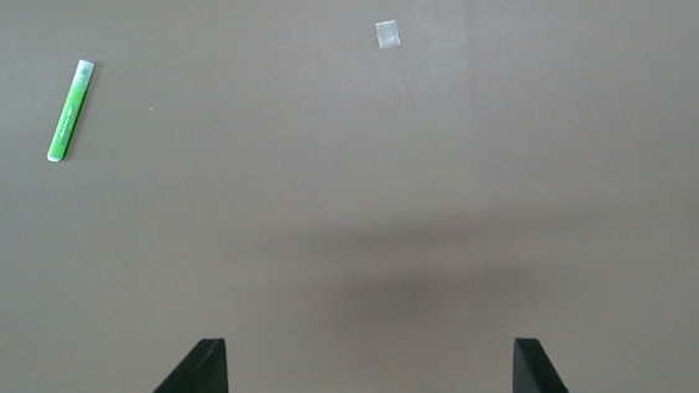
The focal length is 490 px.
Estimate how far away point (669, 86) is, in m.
0.542
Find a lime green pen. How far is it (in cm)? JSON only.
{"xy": [79, 85], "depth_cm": 57.6}
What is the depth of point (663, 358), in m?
0.579
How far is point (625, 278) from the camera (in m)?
0.571
